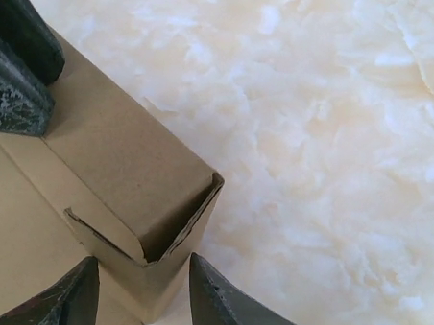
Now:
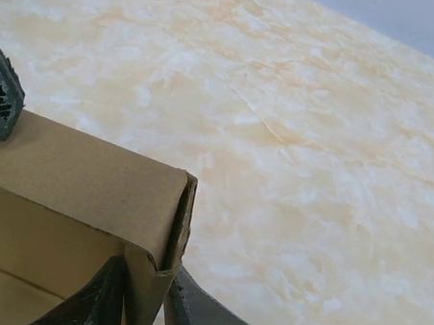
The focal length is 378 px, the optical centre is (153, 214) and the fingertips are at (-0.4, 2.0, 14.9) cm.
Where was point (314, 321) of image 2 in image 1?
[380, 313]
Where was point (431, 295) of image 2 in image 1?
out of view
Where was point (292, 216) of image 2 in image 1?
[405, 192]
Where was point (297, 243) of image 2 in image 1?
[397, 225]
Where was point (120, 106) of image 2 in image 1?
[239, 32]
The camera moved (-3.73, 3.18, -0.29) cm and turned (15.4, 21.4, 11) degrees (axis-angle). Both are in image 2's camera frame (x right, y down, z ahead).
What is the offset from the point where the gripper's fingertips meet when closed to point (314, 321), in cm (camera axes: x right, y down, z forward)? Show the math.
In image 1: (380, 313)
Lens distortion: small
Without the rotation = (380, 313) rotated by (-15.4, -21.4, -11) degrees = (251, 377)
Parallax in x = 251 - 314 = -63 px
Pixels from centre = 251 - 153 = 98 px
Depth = (focal length * move right - pixels from centre * move ahead) / parallax = (378 * (-3.73) - 98 * (-0.29)) / (-63) = (-1409.94 - (-28.42)) / (-63) = -1381.52 / (-63) = 21.9 cm
Right of the camera = (x - centre x) * depth / focal length = (314 - 153) * 21.9 / 378 = 9.3 cm
Down from the camera = (y - centre y) * depth / focal length = (321 - 214) * 21.9 / 378 = 6.2 cm
From the fingertips = (right, down, depth) - fingertips = (9.3, 6.2, 21.9) - (-0.4, 2.0, 14.9) = (9.7, 4.2, 7.0) cm
Between the fingers? no
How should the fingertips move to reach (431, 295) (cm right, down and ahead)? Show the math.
In image 1: out of view, so can't triangulate
Estimated depth: about 25.0 cm
Right of the camera: about 18.7 cm
Down from the camera: about 5.5 cm
From the fingertips = (right, down, depth) - fingertips = (18.7, 5.5, 25.0) - (-0.4, 2.0, 14.9) = (19.1, 3.5, 10.1) cm
Between the fingers? no
